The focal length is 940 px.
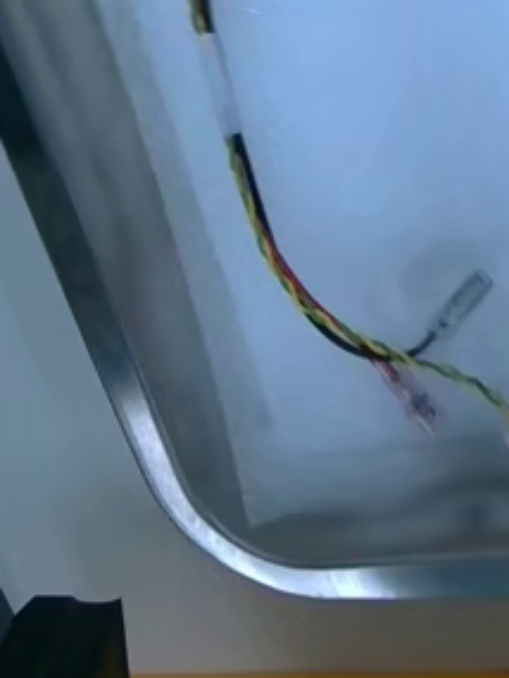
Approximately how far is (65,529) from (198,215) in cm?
12.5

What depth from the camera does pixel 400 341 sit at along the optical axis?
22.1 cm

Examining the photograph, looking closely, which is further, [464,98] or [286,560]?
[286,560]

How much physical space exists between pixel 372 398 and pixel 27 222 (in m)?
0.10

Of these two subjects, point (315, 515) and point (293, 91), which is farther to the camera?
point (315, 515)

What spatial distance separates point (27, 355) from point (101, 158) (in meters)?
0.08

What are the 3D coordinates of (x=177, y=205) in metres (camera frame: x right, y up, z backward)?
(-0.018, 0.032, -0.225)

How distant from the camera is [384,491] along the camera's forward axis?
0.24m

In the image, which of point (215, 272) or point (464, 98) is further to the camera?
point (215, 272)

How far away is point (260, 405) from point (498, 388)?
0.06 m

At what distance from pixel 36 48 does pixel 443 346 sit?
11.2cm

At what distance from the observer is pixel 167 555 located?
0.29m

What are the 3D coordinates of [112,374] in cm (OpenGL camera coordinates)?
(-3.2, -0.7, -22.5)

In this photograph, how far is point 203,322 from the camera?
0.24 m

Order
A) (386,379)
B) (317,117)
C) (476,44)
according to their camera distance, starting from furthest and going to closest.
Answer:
(386,379), (317,117), (476,44)

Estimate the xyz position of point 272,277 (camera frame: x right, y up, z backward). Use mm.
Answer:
(4, 15, -225)

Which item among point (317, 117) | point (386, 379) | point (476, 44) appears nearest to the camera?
point (476, 44)

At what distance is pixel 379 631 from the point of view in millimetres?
281

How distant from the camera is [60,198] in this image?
206 millimetres

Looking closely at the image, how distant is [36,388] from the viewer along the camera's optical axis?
0.919ft

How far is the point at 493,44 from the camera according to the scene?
7.10 inches

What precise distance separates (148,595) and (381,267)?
144 mm

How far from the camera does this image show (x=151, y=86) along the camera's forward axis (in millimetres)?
212
